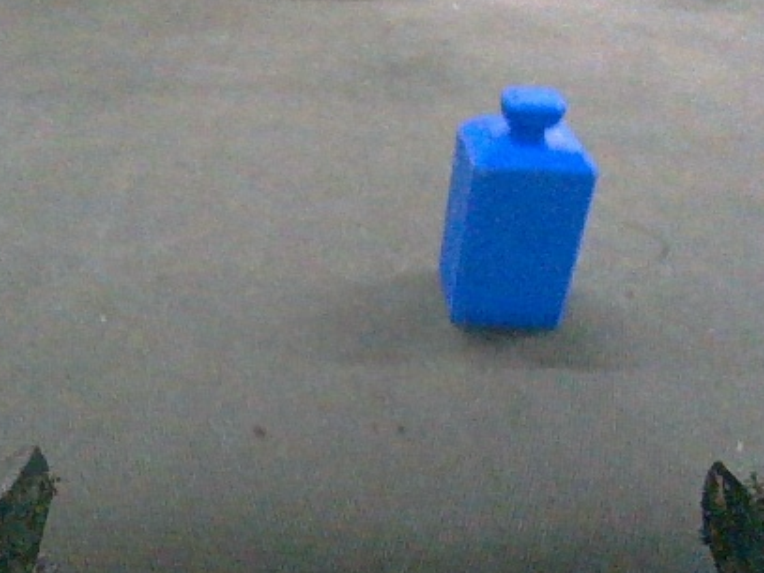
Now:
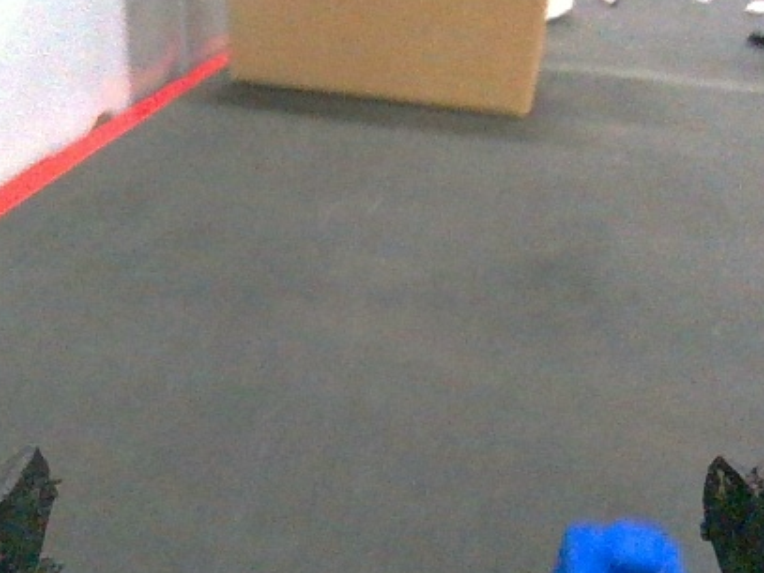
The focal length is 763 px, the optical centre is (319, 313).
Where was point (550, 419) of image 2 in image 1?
[422, 151]
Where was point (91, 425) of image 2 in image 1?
out of view
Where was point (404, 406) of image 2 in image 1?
[272, 151]
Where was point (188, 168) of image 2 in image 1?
[13, 22]
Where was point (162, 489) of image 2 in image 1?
[11, 220]
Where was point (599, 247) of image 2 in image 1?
[448, 55]
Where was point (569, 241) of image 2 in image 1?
[418, 53]
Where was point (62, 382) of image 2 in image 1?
out of view
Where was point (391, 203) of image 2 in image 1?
[236, 37]
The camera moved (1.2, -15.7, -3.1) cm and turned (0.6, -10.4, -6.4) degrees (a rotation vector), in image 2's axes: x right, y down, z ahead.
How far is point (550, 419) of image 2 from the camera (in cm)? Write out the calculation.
Same point in image 1: (422, 151)
Lens distortion: small
With the camera's turn undone = (422, 151) rotated by (-0.6, 10.4, 6.4) degrees = (586, 173)
Disparity in y = 173 - 419 = -246 px
Pixels from centre = 173 - 313 = -140 px
Depth = (focal length · move down - pixels from centre · move ahead) / disparity = (763 · (-15.7) - (-140) · (-3.1)) / (-246) = (-11979.1 - 434) / (-246) = -12413.1 / (-246) = 50.5 cm
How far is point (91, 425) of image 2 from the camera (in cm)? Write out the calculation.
Same point in image 1: out of view, so can't triangulate
Depth ≈ 47.9 cm
